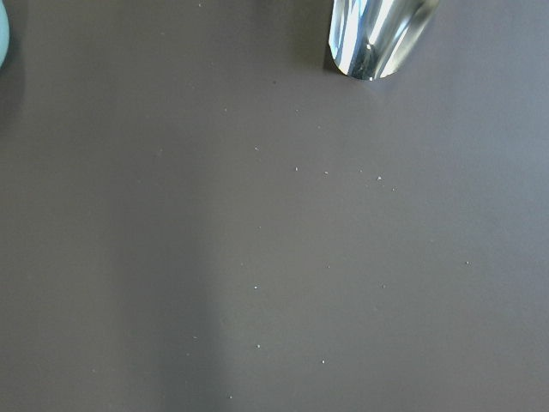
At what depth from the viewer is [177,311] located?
0.38 meters

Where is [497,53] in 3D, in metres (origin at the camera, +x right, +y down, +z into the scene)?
(0.212, -0.145, 0.379)

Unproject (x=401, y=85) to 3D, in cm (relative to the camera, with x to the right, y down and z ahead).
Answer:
(12.0, -11.4, 37.8)

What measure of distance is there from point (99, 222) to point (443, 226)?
331mm

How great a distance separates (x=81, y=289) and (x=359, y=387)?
0.944 ft

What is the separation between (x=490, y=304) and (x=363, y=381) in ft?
0.49

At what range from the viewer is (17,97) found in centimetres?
36.5

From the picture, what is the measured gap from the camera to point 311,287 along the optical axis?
38.7 cm

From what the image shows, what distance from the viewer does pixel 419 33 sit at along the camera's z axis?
350 millimetres

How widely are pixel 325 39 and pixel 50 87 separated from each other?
0.26 meters

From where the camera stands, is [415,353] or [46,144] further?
[415,353]

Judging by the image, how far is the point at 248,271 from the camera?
38.3 centimetres

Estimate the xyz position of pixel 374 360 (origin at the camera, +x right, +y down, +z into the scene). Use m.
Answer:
(0.098, 0.154, 0.394)

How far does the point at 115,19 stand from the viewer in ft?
1.19

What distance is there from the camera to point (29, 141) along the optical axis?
0.37 meters

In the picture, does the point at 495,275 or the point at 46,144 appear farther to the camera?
the point at 495,275

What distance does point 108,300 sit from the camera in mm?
380

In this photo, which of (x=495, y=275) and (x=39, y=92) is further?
(x=495, y=275)

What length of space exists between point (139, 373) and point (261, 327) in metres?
0.13

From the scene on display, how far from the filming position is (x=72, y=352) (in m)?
0.38

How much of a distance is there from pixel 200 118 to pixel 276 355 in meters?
0.24
